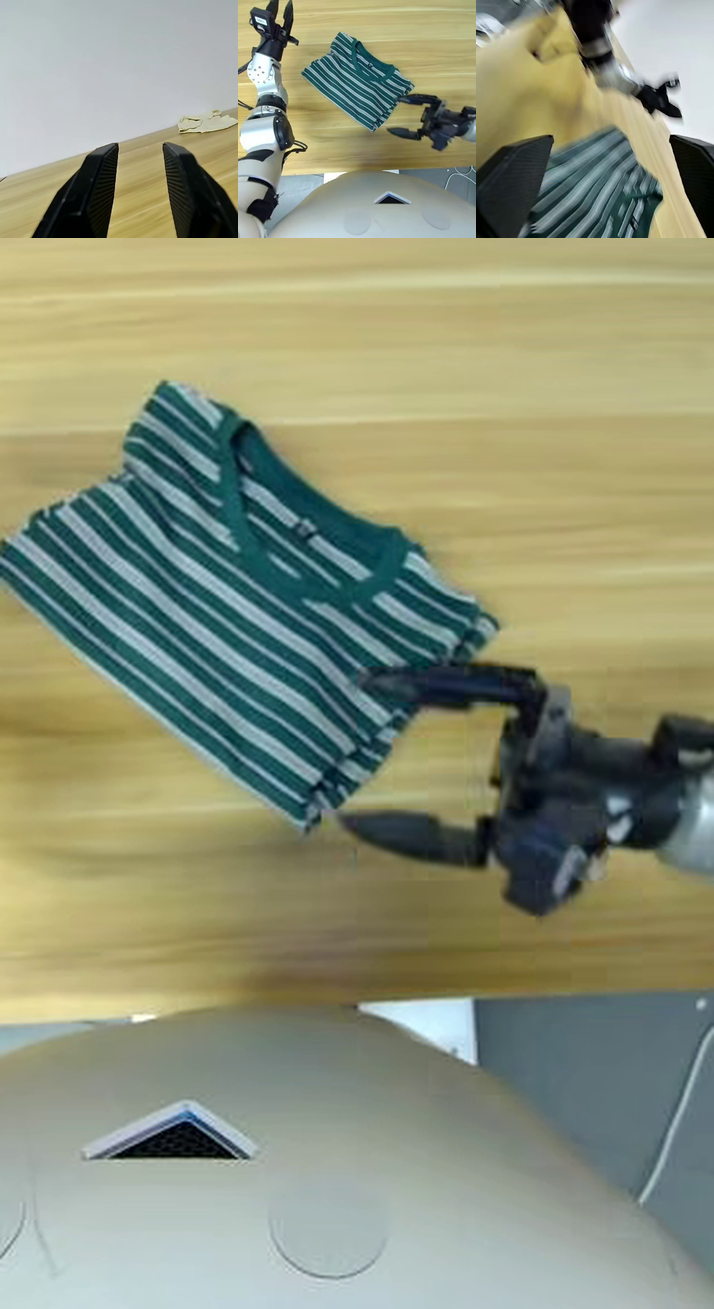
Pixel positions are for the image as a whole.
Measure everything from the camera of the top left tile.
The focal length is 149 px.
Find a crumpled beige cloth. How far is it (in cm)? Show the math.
Pixel: (207, 122)
Opposite edges: (178, 128), (231, 117)
Size in the image = √((231 − 178)² + (128 − 117)²) = 54 px
Real size ≈ 21.6 cm
Depth = focal length × real size / size in the image = 149 × 21.6 / 54 = 59.6 cm
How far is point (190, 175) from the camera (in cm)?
6.2
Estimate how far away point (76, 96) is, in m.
0.549
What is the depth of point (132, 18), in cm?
54.2
